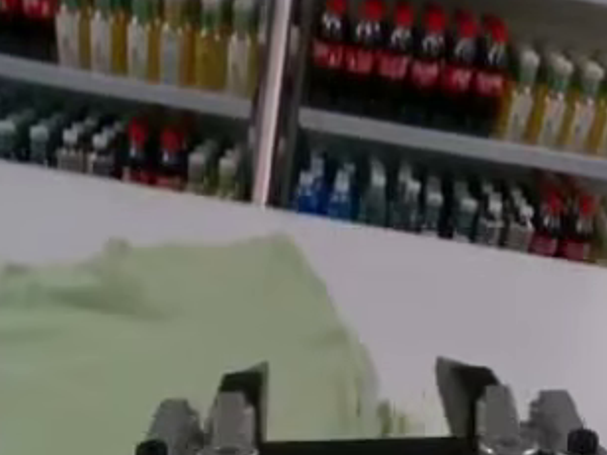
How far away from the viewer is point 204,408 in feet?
1.270

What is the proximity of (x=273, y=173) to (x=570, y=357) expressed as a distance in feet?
3.454

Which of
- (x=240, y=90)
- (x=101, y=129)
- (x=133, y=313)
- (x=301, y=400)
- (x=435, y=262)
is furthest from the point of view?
(x=101, y=129)

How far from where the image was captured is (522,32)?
1695 millimetres

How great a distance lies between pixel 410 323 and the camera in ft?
1.680

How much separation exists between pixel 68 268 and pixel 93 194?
0.546 ft

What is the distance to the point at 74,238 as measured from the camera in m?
0.572

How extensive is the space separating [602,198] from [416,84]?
0.606m

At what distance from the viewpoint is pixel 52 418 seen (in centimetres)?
36.5

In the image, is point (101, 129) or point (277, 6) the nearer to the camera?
point (277, 6)

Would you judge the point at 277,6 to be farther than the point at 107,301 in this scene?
Yes

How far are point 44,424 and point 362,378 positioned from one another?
0.192 metres

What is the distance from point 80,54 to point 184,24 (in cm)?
23.9

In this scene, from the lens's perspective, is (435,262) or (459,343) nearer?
(459,343)

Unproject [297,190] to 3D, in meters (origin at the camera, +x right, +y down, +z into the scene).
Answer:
(-0.010, -0.083, 1.548)

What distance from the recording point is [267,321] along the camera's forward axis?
1.590ft

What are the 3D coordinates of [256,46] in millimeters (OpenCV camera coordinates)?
(-98, -387, 1468)

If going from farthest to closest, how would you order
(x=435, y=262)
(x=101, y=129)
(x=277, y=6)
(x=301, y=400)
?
(x=101, y=129), (x=277, y=6), (x=435, y=262), (x=301, y=400)

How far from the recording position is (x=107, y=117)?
1745 mm

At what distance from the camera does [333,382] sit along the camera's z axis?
42.2 cm

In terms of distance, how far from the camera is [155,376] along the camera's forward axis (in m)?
0.411

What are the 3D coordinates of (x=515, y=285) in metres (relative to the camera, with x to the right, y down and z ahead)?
(0.200, 0.055, 0.601)

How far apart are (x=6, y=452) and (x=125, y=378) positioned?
83mm
